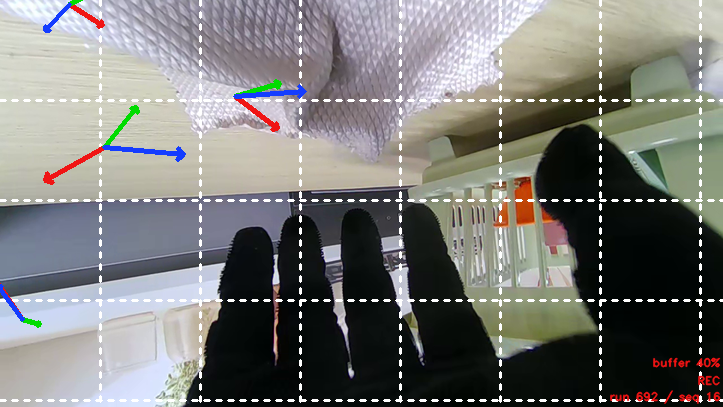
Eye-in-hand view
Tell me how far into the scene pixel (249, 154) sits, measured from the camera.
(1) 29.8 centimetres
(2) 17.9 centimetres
1
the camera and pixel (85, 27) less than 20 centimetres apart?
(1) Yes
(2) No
1
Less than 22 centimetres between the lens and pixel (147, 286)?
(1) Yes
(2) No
2
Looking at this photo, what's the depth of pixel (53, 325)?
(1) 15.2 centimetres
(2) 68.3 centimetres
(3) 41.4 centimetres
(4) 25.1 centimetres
3
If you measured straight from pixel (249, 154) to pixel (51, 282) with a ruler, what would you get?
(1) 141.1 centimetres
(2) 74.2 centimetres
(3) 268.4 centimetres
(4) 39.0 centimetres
4
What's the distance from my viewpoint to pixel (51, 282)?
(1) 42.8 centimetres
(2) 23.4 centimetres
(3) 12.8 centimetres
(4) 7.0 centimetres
1
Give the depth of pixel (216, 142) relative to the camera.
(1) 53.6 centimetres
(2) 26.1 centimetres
2
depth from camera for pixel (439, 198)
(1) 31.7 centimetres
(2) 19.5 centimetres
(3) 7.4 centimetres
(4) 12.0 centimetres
1
